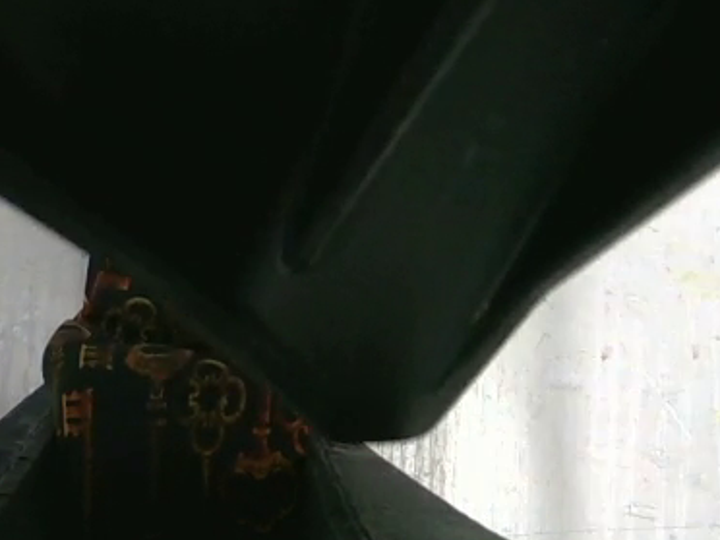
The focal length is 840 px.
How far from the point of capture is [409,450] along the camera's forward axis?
0.523 ft

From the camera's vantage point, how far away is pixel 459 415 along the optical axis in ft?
0.534

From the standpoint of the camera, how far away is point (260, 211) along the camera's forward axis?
6.2 cm

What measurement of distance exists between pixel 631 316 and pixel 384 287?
116 millimetres

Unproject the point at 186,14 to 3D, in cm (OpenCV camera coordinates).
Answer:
(-1.0, -1.5, 4.9)

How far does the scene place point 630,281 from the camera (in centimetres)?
17.5

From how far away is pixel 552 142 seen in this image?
0.062 meters

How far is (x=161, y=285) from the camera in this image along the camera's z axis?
6.1 cm

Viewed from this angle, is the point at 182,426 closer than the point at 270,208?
No

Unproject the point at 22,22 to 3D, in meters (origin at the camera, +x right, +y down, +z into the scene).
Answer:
(-0.019, -0.014, 0.045)

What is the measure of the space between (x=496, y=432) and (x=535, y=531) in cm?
2.0

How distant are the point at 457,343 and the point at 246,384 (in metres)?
0.041

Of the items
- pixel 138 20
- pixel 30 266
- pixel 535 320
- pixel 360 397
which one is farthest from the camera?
pixel 535 320

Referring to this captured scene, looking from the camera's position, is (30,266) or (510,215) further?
(30,266)

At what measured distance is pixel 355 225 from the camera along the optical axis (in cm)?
6.2

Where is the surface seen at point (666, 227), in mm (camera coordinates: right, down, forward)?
(59, -8, 178)

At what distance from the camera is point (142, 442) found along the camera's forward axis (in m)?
0.106

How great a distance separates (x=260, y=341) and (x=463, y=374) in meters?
0.022

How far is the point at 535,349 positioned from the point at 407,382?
92 millimetres

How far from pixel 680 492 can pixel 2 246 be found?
0.137m

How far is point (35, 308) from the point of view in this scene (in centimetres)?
14.5

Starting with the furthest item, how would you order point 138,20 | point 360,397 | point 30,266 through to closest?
point 30,266, point 360,397, point 138,20

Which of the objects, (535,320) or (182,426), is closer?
(182,426)
